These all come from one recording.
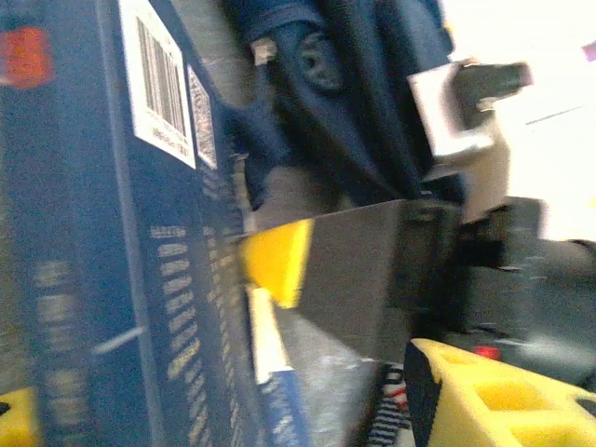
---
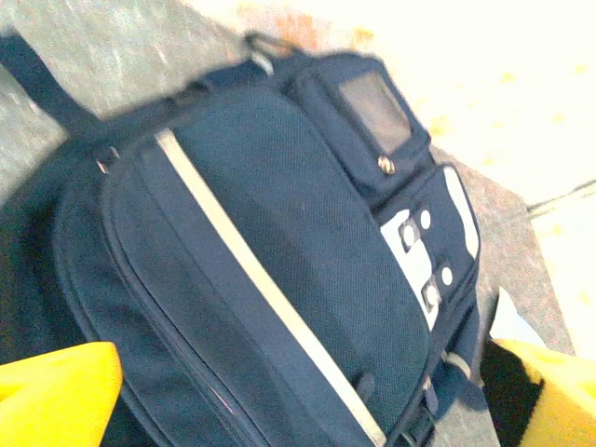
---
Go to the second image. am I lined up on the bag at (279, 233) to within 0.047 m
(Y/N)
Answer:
Y
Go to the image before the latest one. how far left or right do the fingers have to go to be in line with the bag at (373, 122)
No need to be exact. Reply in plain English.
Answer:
My estimate is 0.04 m right.
